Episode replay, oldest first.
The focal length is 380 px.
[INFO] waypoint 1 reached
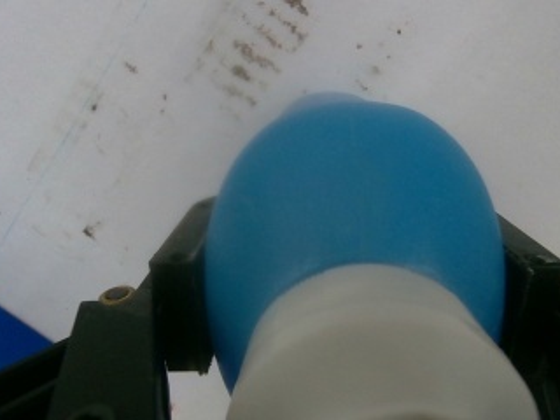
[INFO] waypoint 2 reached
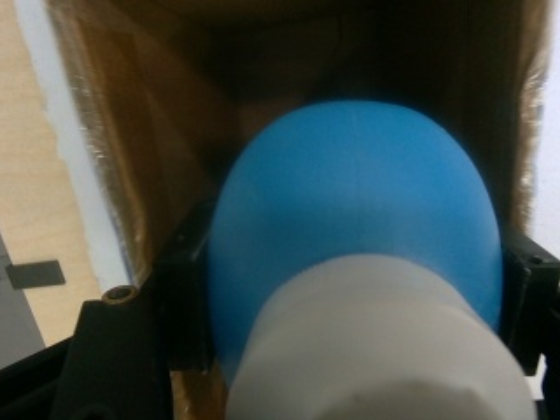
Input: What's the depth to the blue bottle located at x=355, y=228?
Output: 7 cm
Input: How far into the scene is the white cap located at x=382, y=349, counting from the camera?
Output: 5 cm
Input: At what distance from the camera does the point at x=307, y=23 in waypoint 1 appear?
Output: 20 cm
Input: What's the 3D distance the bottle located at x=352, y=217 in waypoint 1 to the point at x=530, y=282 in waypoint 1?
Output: 4 cm
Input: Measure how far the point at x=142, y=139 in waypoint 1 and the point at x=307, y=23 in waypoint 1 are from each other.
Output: 11 cm
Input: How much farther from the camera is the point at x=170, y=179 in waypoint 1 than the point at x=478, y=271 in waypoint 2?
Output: 15 cm
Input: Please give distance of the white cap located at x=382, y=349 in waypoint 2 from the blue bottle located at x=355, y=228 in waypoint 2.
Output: 3 cm
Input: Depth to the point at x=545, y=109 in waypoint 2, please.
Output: 23 cm
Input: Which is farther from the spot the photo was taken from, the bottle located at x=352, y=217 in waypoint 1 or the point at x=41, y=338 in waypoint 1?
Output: the point at x=41, y=338 in waypoint 1
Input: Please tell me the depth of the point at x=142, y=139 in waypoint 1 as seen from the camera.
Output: 22 cm
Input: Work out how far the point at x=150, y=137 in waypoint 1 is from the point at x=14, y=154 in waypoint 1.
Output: 8 cm
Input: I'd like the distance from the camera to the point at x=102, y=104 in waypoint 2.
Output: 9 cm
